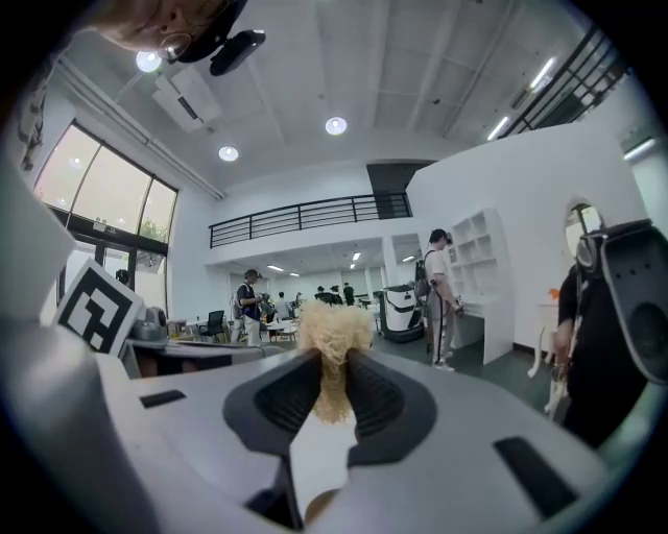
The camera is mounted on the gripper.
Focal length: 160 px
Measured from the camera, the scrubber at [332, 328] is 0.09 m away.
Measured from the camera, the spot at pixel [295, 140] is 3.82 m away.
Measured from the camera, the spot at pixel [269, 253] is 3.89 m away.
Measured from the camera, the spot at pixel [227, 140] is 3.17 m away.
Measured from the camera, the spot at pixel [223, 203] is 4.15 m away.
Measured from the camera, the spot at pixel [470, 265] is 2.02 m away.
